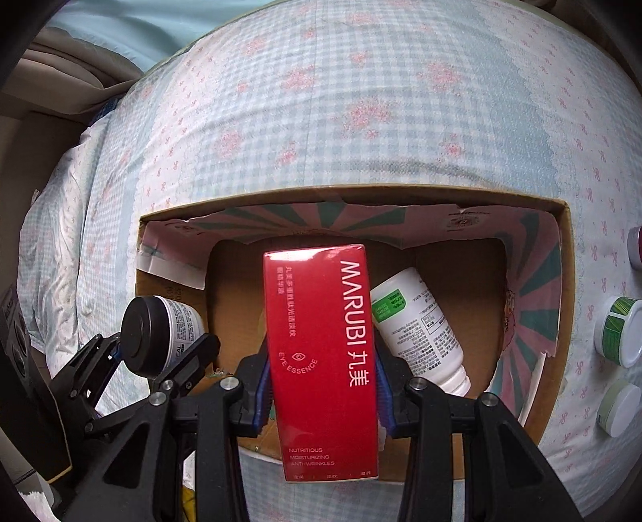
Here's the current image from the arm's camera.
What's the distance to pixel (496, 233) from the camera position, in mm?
The camera is 152 millimeters from pixel (496, 233).
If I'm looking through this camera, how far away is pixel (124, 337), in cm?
The depth is 12.1 centimeters.
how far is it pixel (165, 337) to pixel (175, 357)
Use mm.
Estimated: 15 millimeters.
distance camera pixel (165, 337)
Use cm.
It's about 11.9 centimeters away.
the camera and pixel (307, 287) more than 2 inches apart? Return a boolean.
true
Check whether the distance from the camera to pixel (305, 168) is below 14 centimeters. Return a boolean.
false
